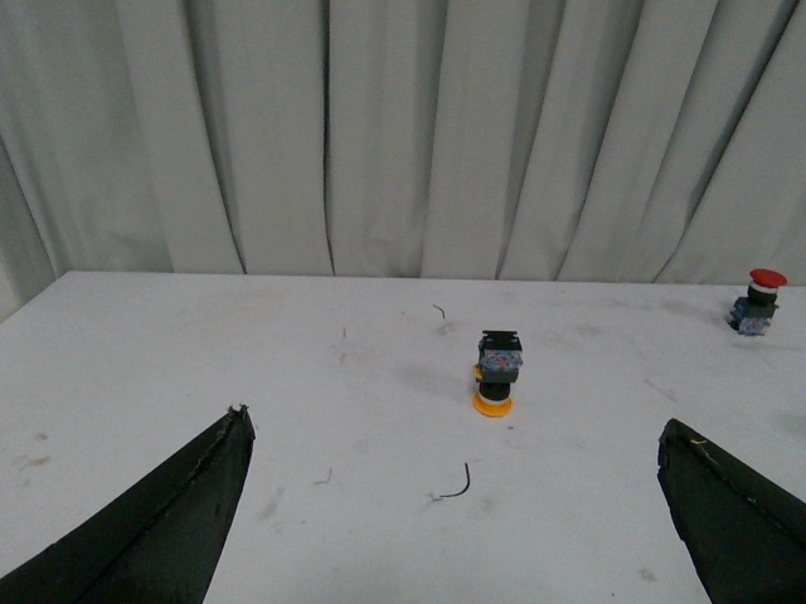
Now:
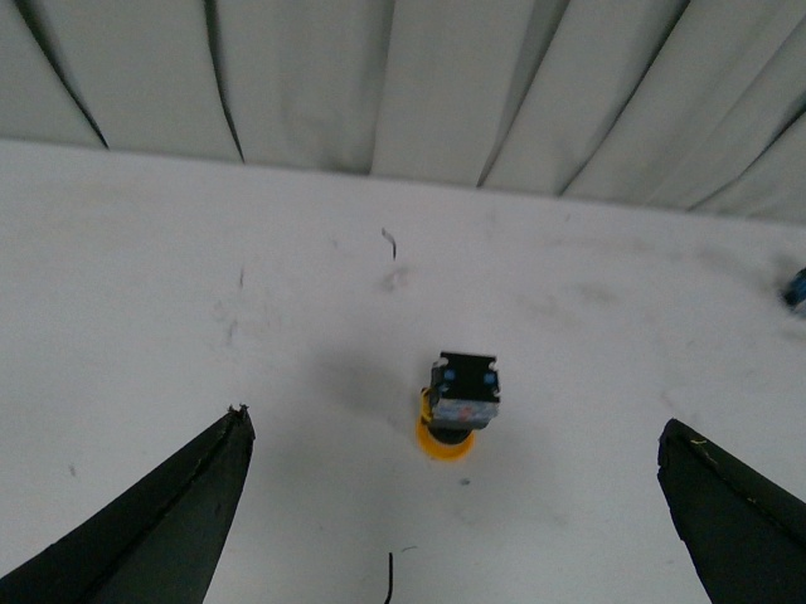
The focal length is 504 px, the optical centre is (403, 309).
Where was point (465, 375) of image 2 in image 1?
[499, 339]
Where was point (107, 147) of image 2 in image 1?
[247, 274]
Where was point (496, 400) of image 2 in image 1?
[519, 350]
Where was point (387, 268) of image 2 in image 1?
[440, 323]
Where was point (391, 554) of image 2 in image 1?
[466, 463]
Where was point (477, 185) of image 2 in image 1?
[495, 277]
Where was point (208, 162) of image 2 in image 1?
[312, 276]
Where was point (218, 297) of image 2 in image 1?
[331, 342]
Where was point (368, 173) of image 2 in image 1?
[418, 275]
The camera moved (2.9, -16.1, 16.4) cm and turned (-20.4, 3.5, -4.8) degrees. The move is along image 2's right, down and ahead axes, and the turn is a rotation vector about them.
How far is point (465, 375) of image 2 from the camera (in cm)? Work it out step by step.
Match in image 1: (499, 339)
Lens distortion: small
With the camera's turn undone = (499, 339) rotated by (20.4, -3.5, 4.8) degrees = (475, 163)
Parallax in y = 163 - 375 = -212 px
Pixels from centre = 163 - 309 = -146 px
Depth = (focal length * move down - pixels from centre * move ahead) / parallax = (504 * (-16.1) - (-146) * 16.4) / (-212) = (-8114.4 - (-2394.4)) / (-212) = -5720 / (-212) = 27.0 cm
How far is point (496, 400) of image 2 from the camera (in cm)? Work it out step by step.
Match in image 1: (519, 350)
Lens distortion: small
With the camera's turn undone = (519, 350) rotated by (20.4, -3.5, 4.8) degrees = (494, 176)
Parallax in y = 176 - 400 = -224 px
Pixels from centre = 176 - 309 = -133 px
Depth = (focal length * move down - pixels from centre * move ahead) / parallax = (504 * (-16.1) - (-133) * 16.4) / (-224) = (-8114.4 - (-2181.2)) / (-224) = -5933.2 / (-224) = 26.5 cm
